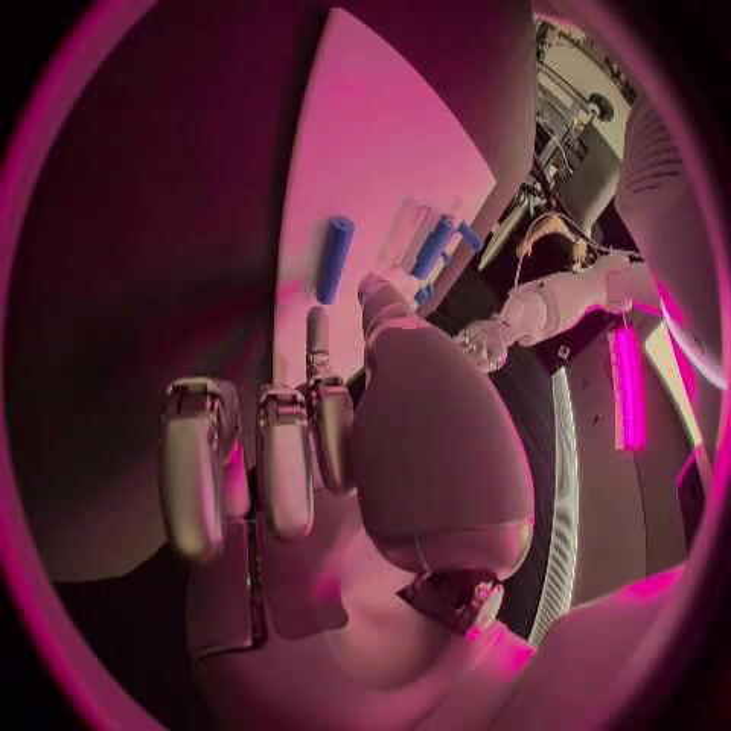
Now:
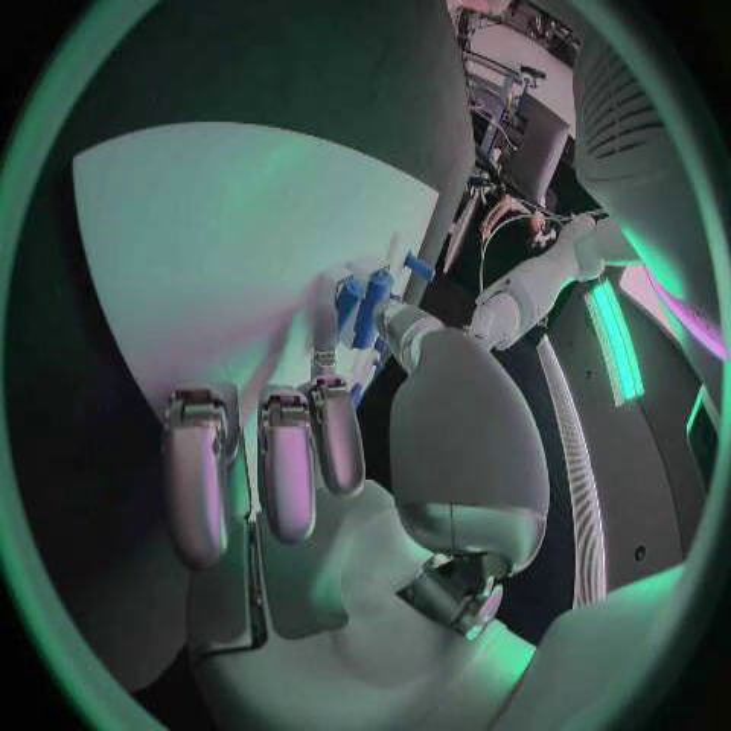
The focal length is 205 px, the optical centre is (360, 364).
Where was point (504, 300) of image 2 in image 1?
[535, 300]
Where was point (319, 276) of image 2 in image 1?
[406, 194]
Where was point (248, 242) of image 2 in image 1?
[382, 135]
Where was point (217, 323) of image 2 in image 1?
[343, 178]
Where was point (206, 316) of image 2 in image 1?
[341, 166]
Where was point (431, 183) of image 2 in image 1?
[493, 168]
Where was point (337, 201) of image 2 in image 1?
[433, 144]
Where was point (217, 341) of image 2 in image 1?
[337, 193]
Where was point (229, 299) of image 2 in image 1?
[357, 166]
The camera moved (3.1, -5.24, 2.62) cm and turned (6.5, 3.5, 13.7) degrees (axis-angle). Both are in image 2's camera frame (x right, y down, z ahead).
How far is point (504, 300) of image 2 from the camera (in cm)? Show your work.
Same point in image 1: (535, 300)
Lens distortion: too large to triangulate
Estimated depth ≈ 36.7 cm
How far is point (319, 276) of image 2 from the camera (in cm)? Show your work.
Same point in image 1: (406, 194)
Lens distortion: too large to triangulate
Estimated depth ≈ 13.2 cm
